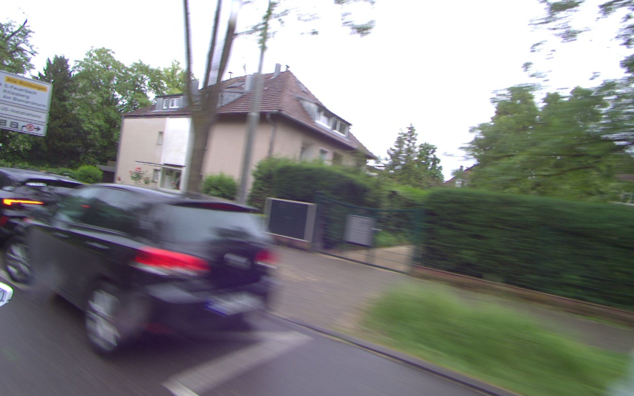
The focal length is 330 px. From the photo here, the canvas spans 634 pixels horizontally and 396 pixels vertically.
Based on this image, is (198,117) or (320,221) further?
(320,221)

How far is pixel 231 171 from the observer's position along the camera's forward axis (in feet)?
65.7

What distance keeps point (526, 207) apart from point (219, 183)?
13756 millimetres

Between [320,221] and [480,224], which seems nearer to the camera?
[480,224]

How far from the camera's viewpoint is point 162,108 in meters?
25.0

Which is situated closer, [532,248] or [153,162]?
[532,248]

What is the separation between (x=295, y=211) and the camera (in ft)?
32.2

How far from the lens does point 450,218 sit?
24.9 feet

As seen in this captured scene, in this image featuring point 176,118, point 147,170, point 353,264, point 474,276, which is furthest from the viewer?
point 147,170

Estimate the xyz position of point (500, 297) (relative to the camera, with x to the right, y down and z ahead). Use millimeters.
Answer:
(3839, 1830, 6855)

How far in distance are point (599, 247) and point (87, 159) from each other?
40.2 m

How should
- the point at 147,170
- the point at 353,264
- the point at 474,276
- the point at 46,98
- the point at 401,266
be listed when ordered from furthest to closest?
the point at 147,170
the point at 46,98
the point at 401,266
the point at 353,264
the point at 474,276

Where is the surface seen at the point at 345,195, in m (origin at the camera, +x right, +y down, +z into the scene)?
(0.86, -0.35, 10.17)

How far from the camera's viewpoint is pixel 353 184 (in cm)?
1012

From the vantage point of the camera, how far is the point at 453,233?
7.53 m

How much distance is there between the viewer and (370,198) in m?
11.7

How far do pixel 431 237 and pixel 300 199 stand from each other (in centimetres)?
436

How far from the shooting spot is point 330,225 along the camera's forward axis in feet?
32.7

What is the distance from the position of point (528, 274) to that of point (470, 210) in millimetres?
1685

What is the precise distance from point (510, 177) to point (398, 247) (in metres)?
6.49

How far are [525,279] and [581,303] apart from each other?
0.98m

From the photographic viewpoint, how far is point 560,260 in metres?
6.51

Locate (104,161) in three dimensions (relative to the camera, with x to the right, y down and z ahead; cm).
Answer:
(-2437, -501, 3717)
